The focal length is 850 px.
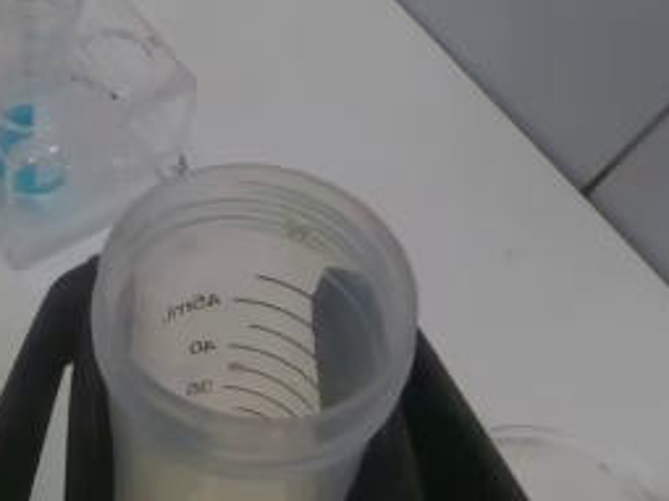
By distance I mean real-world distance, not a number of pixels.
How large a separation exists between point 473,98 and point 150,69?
201 mm

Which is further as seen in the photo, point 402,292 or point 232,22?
point 232,22

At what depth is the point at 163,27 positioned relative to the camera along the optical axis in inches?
17.32

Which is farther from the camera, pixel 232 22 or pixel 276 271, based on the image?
pixel 232 22

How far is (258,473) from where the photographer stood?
9.1 cm

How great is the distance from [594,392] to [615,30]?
158mm

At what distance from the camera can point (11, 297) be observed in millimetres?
336

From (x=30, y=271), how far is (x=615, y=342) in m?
0.265

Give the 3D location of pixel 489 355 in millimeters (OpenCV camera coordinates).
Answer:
(66, 47, 395)

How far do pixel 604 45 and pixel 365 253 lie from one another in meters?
0.341

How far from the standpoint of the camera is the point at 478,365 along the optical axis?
39.0 cm

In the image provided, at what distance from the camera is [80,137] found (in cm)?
31.4

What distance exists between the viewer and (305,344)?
0.124 metres

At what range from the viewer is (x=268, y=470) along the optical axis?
0.091 meters

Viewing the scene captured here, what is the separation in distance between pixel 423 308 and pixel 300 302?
0.918ft

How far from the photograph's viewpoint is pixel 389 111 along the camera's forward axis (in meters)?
0.453

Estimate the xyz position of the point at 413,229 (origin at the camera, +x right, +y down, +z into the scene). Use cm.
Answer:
(3.4, -0.9, 41.8)

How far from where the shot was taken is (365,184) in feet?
1.392

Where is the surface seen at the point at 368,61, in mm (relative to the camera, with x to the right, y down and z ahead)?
(15, -97, 467)

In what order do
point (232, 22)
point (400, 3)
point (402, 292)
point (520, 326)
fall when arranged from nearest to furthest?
point (402, 292) → point (520, 326) → point (232, 22) → point (400, 3)

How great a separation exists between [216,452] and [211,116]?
34.3 cm

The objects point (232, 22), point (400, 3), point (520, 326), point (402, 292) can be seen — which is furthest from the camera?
point (400, 3)

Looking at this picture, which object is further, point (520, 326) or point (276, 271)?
point (520, 326)
